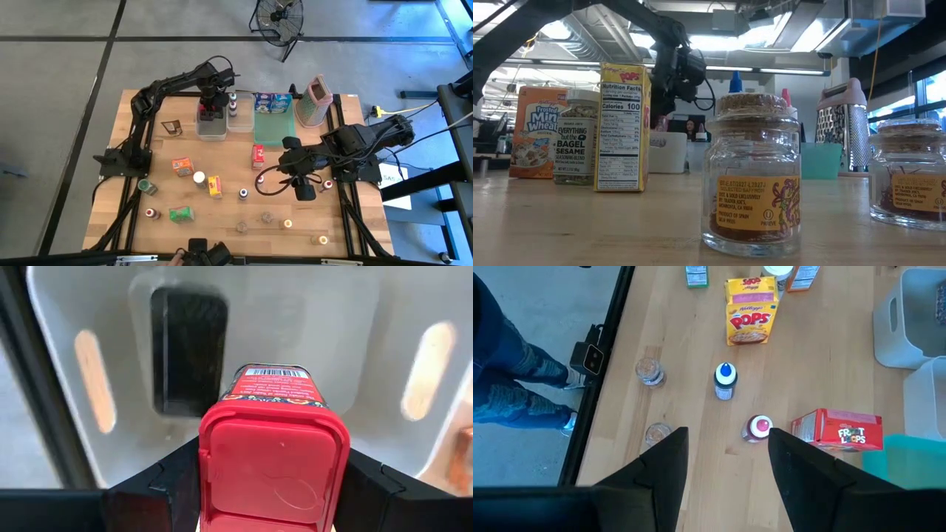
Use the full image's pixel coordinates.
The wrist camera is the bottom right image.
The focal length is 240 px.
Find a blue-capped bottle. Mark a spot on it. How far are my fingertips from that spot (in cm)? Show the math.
Where the fingertips would meet: at (731, 438), depth ≈ 10.9 cm
Blue-capped bottle: at (725, 381), depth ≈ 32.5 cm
Ahead = object depth − fingertip depth = 32.5 − 10.9 = 21.6 cm
Right of the fingertips ≈ 1.3 cm
Down from the fingertips ≈ -4.1 cm
Total distance = √(ahead² + right² + down²) = √(21.6² + 1.3² + (-4.1)²) = 22.0 cm
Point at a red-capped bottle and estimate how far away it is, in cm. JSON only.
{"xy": [759, 428], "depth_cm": 30.3}
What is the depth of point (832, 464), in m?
0.070
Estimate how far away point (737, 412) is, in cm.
40.8
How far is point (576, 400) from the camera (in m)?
1.345
